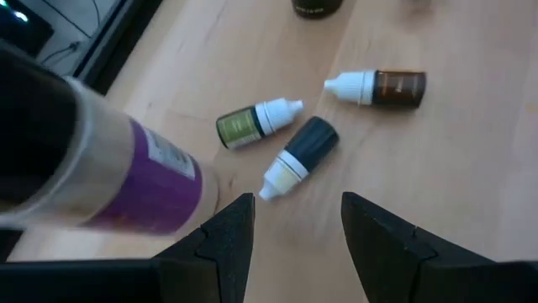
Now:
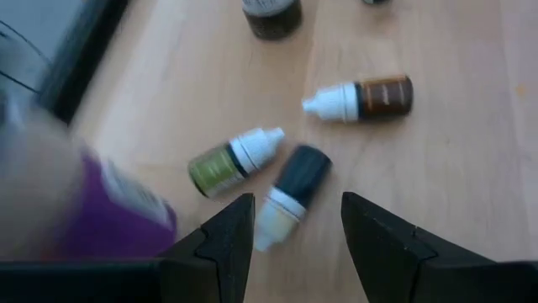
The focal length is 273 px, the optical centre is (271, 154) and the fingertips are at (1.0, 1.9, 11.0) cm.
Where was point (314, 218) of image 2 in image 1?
[314, 182]
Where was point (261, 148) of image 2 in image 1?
[280, 115]
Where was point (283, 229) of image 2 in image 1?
[287, 185]
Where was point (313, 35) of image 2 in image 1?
[350, 19]
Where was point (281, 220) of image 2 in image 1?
[286, 177]
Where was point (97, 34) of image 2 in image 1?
out of view
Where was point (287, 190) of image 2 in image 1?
[295, 154]
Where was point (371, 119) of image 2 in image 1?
[382, 106]
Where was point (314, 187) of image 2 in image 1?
[319, 155]
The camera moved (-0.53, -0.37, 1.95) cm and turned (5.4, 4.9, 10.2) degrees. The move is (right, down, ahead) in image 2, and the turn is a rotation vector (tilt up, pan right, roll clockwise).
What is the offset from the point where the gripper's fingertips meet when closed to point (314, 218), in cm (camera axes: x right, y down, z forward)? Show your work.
In image 1: (314, 182)
Lens distortion: small
Without the rotation = (314, 182) rotated by (-5.4, -4.9, -10.2) degrees = (297, 202)
Disparity in x = 297 − 314 = -17 px
Pixels from centre = 297 − 271 = 26 px
Depth = (focal length × move right − pixels from centre × move ahead) / disparity = (273 × (-0.53) − 26 × 1.95) / (-17) = (-144.69 − 50.7) / (-17) = -195.39 / (-17) = 11.5 cm
Right of the camera = (x − centre x) × depth / focal length = (314 − 271) × 11.5 / 273 = 1.8 cm
Down from the camera = (y − centre y) × depth / focal length = (218 − 154) × 11.5 / 273 = 2.7 cm
Offset = (right, down, depth) − fingertips = (1.8, 2.7, 11.5) − (1.0, 1.9, 11.0) = (0.8, 0.8, 0.5) cm
If I closed now, would that point be between the fingertips? yes
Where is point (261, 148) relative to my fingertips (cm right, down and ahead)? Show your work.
In image 1: (280, 115)
Lens distortion: small
Without the rotation = (280, 115) rotated by (-5.4, -4.9, -10.2) degrees = (252, 142)
Disparity in x = 252 − 261 = -9 px, too small to triangulate
Estimated depth ≈ 12.5 cm
Right of the camera = (x − centre x) × depth / focal length = (261 − 271) × 12.5 / 273 = -0.5 cm
Down from the camera = (y − centre y) × depth / focal length = (148 − 154) × 12.5 / 273 = -0.3 cm
Offset = (right, down, depth) − fingertips = (-0.5, -0.3, 12.5) − (1.0, 1.9, 11.0) = (-1.5, -2.2, 1.5) cm
If I closed now, would that point be between the fingertips? no
